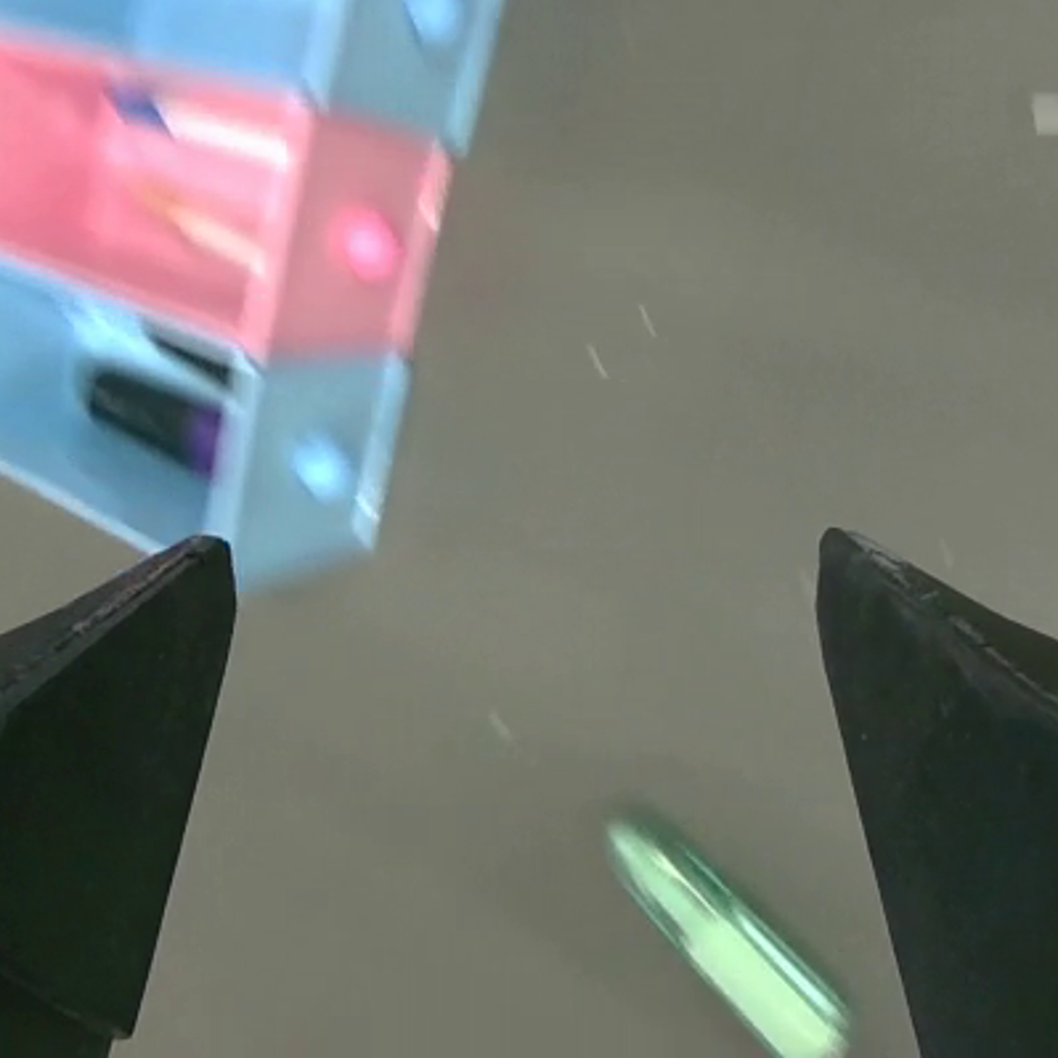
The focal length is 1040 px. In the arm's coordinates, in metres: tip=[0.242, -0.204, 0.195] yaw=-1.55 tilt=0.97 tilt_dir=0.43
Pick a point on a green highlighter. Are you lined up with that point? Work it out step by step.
Green highlighter: pixel (725, 940)
Going straight down, the gripper lands at: (836, 483)
Gap right in the image ≈ -0.031 m
Gap up in the image ≈ -0.138 m
Image right, in the arm's axes = (cos(yaw), sin(yaw)) = (cos(-1.55), sin(-1.55)) = (0.021, -1.000)
Image up, in the arm's axes = (-sin(yaw), cos(yaw)) = (1.000, 0.021)
Move = gap right × image right + gap up × image up = -0.031 × (0.021, -1.000) + (-0.138) × (1.000, 0.021) = (-0.139, 0.028) m
New position = tip + move = (0.242, -0.204) + (-0.139, 0.028) = (0.103, -0.176) m
Distance to move = √((-0.139)² + 0.028²) = 0.142 m
Lined up (within 0.02 m)? 0.142 ≥ 0.02, so no
